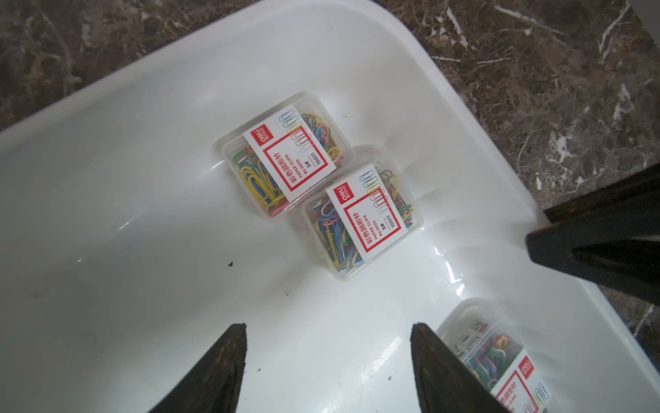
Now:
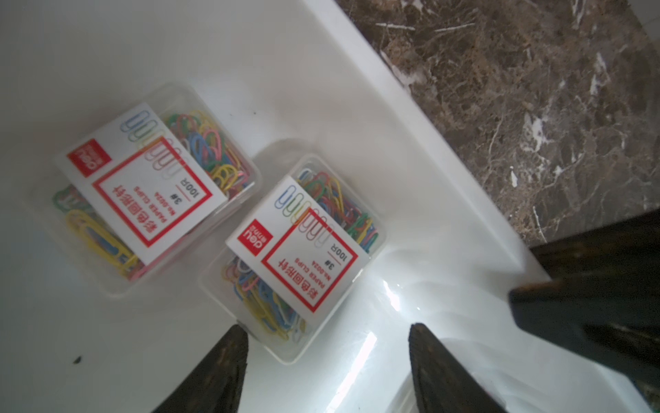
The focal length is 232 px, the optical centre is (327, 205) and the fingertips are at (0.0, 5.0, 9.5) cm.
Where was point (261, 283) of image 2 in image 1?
[335, 224]
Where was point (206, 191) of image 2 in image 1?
[324, 161]
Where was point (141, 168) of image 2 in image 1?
[289, 144]
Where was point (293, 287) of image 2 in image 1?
[358, 232]
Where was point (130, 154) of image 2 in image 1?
[283, 134]
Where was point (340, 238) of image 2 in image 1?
[393, 213]
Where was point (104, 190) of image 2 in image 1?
[269, 155]
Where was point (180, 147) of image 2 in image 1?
[310, 133]
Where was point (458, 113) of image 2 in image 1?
[493, 127]
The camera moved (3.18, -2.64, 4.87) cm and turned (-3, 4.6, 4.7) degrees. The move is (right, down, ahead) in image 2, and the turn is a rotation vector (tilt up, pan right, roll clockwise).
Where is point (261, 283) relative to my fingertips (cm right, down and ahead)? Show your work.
Match in image 1: (335, 224)
Lens distortion: small
Without the rotation = (335, 224) rotated by (3, -4.6, -4.7) degrees = (317, 212)
Parallax in y = 212 - 283 = -71 px
Pixels from centre = 212 - 205 = 7 px
Depth = (focal length * move down - pixels from centre * move ahead) / parallax = (232 * (-2.64) - 7 * 4.87) / (-71) = (-612.48 - 34.09) / (-71) = -646.57 / (-71) = 9.1 cm
Right of the camera: about -2.6 cm
Down from the camera: about 2.9 cm
From the fingertips = (right, down, depth) - fingertips = (-2.6, 2.9, 9.1) - (0.0, 5.0, 9.5) = (-2.6, -2.1, -0.4) cm
Between the fingers? no
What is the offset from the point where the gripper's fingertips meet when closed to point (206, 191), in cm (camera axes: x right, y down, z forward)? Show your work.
Match in image 1: (324, 161)
Lens distortion: small
Without the rotation = (324, 161) rotated by (3, -4.6, -4.7) degrees = (301, 149)
Parallax in x = 301 - 206 = 95 px
Pixels from centre = 301 - 327 = -26 px
Depth = (focal length * move right - pixels from centre * move ahead) / parallax = (232 * 3.18 - (-26) * 4.87) / 95 = (737.76 - (-126.62)) / 95 = 864.38 / 95 = 9.1 cm
Right of the camera = (x - centre x) * depth / focal length = (206 - 327) * 9.1 / 232 = -4.7 cm
Down from the camera = (y - centre y) * depth / focal length = (191 - 205) * 9.1 / 232 = -0.5 cm
From the fingertips = (right, down, depth) - fingertips = (-4.7, -0.5, 9.1) - (0.0, 5.0, 9.5) = (-4.7, -5.5, -0.4) cm
Between the fingers? no
